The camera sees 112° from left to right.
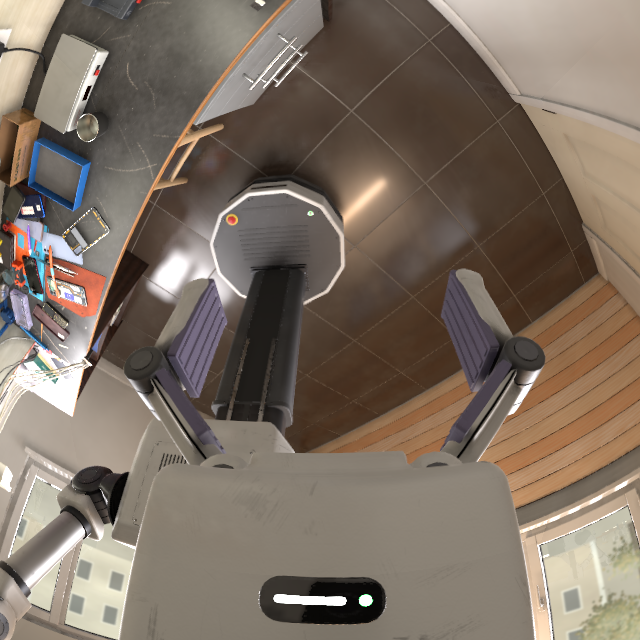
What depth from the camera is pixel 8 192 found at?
0.57 metres

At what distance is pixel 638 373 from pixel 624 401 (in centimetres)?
16.8

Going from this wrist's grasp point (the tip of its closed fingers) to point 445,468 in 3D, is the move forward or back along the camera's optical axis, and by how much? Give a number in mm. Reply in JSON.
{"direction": "back", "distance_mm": 83}

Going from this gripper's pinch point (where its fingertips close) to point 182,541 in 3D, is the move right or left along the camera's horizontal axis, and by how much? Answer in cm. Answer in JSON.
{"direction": "left", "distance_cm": 2.9}

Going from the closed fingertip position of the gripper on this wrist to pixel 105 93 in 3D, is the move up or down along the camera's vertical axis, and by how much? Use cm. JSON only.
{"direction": "up", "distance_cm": 45.7}

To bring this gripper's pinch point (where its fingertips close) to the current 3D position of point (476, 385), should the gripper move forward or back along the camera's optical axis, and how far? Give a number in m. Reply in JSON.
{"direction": "back", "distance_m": 0.032}

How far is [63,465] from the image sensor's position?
154.2cm

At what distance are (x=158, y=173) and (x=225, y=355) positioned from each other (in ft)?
5.33

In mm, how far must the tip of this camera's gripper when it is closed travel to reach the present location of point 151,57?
656

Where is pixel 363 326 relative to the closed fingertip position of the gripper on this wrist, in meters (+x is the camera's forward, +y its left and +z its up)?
(1.752, -0.247, -0.048)

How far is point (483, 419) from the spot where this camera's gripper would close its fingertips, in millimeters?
81

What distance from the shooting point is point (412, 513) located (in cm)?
4.6

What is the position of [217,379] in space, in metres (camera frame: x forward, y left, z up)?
(2.272, 0.744, -0.432)

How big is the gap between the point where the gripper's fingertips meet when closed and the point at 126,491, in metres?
0.57

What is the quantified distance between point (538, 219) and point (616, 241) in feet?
1.44

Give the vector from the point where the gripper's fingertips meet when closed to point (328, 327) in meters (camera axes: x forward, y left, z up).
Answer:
(1.765, -0.044, -0.054)

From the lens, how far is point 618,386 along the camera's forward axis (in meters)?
1.16

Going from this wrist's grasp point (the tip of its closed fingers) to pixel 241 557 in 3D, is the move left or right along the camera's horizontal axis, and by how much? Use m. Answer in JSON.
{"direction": "left", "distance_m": 0.018}

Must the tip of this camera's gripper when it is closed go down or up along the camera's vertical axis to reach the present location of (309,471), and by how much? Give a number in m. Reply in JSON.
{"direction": "down", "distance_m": 0.039}

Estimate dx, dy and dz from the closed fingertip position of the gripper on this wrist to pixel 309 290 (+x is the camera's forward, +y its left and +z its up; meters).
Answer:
(1.277, 0.051, 0.117)
